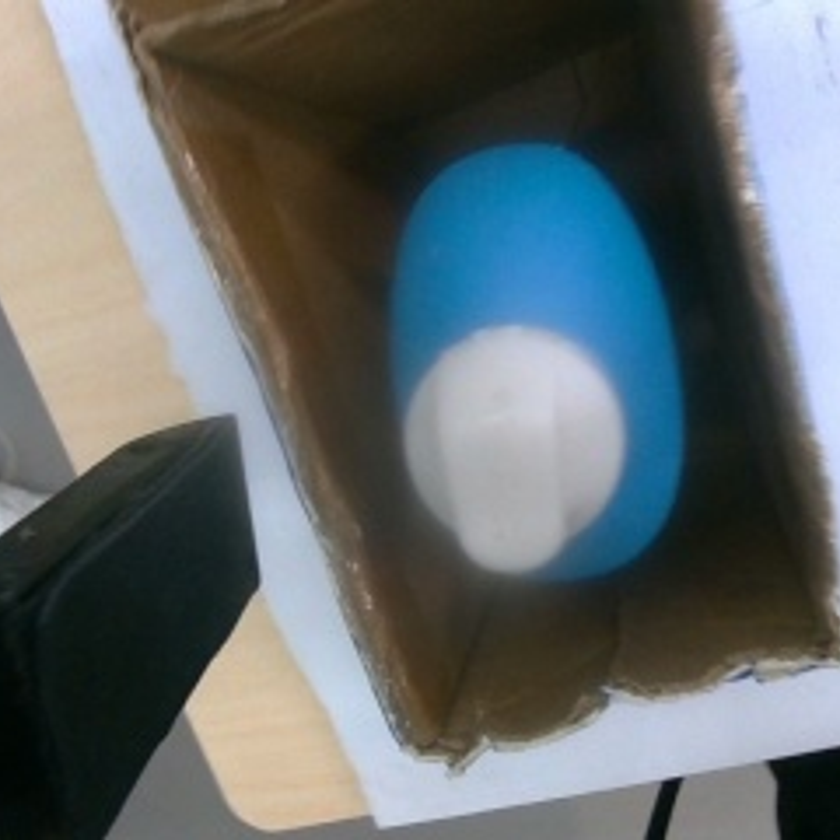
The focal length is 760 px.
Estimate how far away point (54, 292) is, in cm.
34.4
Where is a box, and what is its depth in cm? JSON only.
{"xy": [320, 99], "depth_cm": 19.8}
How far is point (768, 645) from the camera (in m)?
0.149
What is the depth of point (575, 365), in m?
0.109
